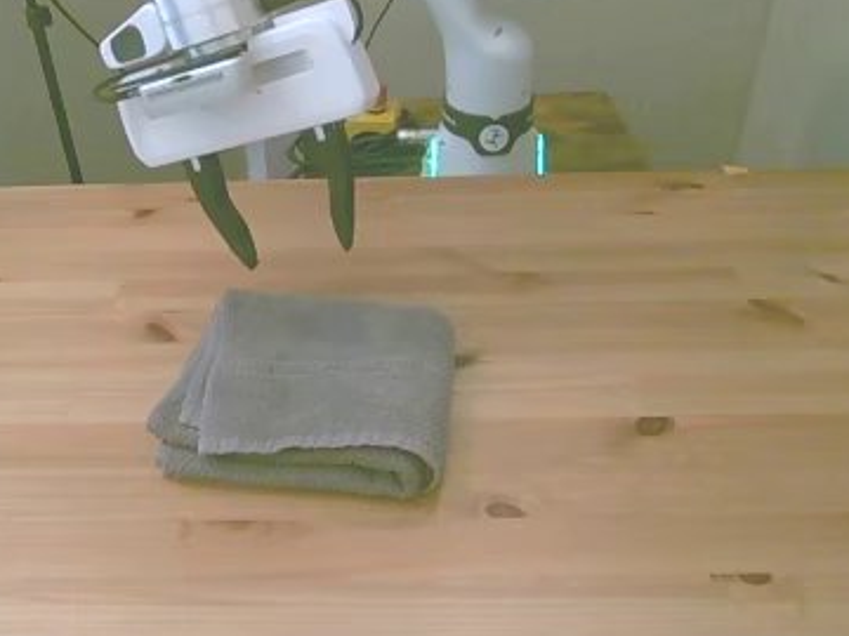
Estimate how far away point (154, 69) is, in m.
0.677
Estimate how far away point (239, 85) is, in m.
0.673
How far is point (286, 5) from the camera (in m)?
0.647
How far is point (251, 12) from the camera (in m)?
0.646
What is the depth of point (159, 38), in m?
0.652
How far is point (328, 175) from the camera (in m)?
0.682
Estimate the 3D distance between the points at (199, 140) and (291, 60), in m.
0.101
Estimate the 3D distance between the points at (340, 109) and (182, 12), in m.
0.126
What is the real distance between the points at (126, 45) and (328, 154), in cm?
16.6
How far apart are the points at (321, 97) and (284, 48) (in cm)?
4.3
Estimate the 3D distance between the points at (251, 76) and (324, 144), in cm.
7.1
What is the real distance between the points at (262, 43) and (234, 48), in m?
0.021
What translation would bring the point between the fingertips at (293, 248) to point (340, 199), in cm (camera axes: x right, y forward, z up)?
3.7, -3.3, 3.7
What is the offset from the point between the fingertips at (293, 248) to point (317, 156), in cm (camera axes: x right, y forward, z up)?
2.0, -5.3, 6.7
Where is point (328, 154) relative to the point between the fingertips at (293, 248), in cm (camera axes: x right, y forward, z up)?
2.9, -5.5, 6.9
